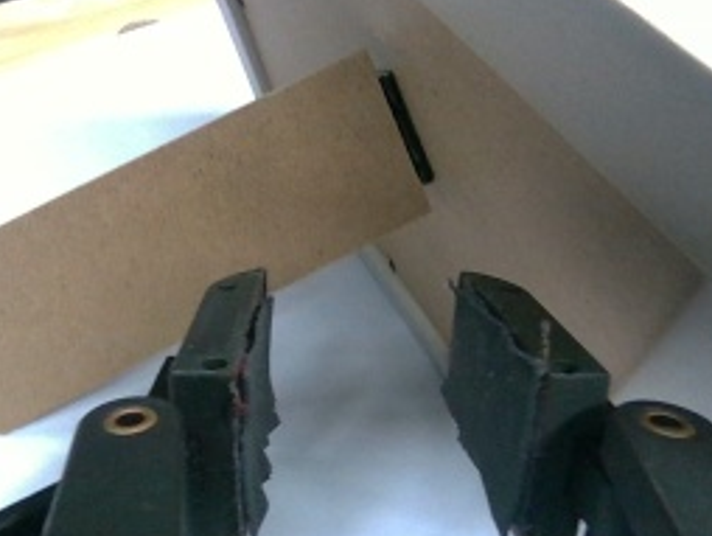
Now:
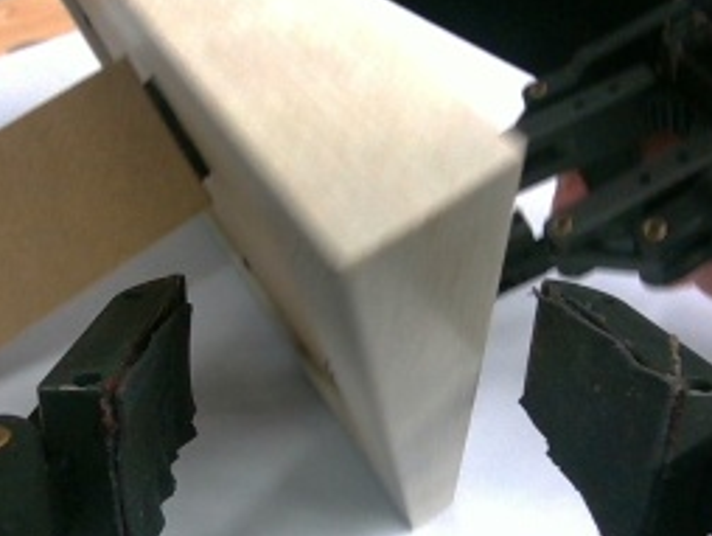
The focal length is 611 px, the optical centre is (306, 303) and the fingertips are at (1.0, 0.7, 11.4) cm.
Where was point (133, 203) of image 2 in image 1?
[345, 204]
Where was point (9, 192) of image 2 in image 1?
[212, 188]
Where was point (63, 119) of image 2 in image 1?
[284, 114]
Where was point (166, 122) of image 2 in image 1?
[398, 120]
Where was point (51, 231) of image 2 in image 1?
[247, 228]
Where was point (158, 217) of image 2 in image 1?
[369, 220]
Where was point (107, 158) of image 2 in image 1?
[326, 156]
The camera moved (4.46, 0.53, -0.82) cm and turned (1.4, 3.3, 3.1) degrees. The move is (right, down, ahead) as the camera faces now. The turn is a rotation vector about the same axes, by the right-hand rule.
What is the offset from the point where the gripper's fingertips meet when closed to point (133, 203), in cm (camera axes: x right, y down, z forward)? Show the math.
In image 1: (345, 204)
Lens distortion: small
Corrected for the turn = (345, 204) rotated by (-1.4, -3.3, -3.1) degrees = (305, 218)
Shift in x = 305 - 133 = 172 px
Pixels from centre = 305 - 306 = -1 px
Depth = (focal length * move right - pixels from centre * move ahead) / shift = (611 * 4.46 - (-1) * (-0.82)) / 172 = (2725.06 - 0.82) / 172 = 2724.24 / 172 = 15.8 cm
Right of the camera = (x - centre x) * depth / focal length = (133 - 306) * 15.8 / 611 = -4.5 cm
Down from the camera = (y - centre y) * depth / focal length = (203 - 303) * 15.8 / 611 = -2.6 cm
Offset = (right, down, depth) - fingertips = (-4.5, -2.6, 15.8) - (1.0, 0.7, 11.4) = (-5.5, -3.3, 4.4) cm
Between the fingers? no
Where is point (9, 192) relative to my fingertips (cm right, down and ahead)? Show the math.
In image 1: (212, 188)
Lens distortion: small
Corrected for the turn = (212, 188) rotated by (-1.4, -3.3, -3.1) degrees = (170, 208)
Shift in x = 170 - 9 = 161 px
Pixels from centre = 170 - 306 = -136 px
Depth = (focal length * move right - pixels from centre * move ahead) / shift = (611 * 4.46 - (-136) * (-0.82)) / 161 = (2725.06 - 111.52) / 161 = 2613.54 / 161 = 16.2 cm
Right of the camera = (x - centre x) * depth / focal length = (9 - 306) * 16.2 / 611 = -7.9 cm
Down from the camera = (y - centre y) * depth / focal length = (192 - 303) * 16.2 / 611 = -2.9 cm
Offset = (right, down, depth) - fingertips = (-7.9, -2.9, 16.2) - (1.0, 0.7, 11.4) = (-8.9, -3.6, 4.8) cm
Between the fingers? no
